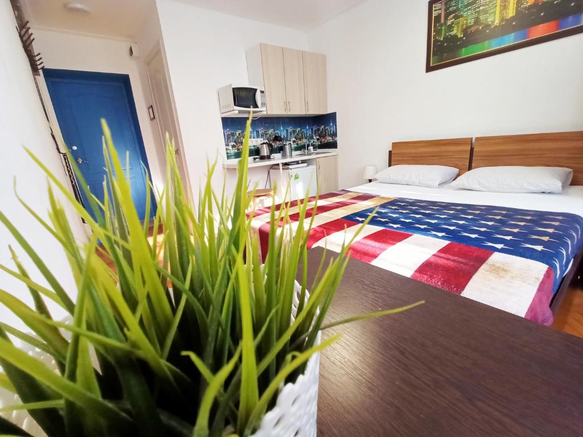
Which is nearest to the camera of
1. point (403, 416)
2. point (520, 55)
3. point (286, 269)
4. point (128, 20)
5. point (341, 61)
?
point (286, 269)

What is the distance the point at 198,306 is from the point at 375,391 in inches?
13.6

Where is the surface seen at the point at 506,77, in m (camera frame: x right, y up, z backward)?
(2.06, 1.35, -2.42)

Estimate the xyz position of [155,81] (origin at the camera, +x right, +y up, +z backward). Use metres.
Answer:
(-1.85, 1.86, -3.43)

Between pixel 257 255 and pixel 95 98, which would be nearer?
pixel 257 255

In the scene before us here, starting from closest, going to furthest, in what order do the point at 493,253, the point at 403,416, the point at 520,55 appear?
the point at 403,416, the point at 493,253, the point at 520,55

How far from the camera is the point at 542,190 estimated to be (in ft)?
6.37

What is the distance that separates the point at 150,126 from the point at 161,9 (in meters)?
1.75

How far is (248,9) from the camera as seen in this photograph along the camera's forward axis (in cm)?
314

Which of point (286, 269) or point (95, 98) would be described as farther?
point (95, 98)

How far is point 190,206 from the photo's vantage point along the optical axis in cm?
30

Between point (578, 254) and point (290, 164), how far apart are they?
2.97 m

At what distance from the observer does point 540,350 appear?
44 centimetres

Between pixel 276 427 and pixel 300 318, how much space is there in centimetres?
8

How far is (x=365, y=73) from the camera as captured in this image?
346cm

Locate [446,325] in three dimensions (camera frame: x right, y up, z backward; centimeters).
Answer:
(32, -22, -52)

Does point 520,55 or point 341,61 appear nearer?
point 520,55

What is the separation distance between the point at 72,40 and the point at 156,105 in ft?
3.84

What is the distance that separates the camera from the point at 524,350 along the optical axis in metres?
0.45

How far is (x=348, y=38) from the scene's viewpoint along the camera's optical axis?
3531 mm

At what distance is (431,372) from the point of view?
0.42m

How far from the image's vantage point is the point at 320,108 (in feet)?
13.3

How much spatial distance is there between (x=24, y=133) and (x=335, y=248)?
130 cm
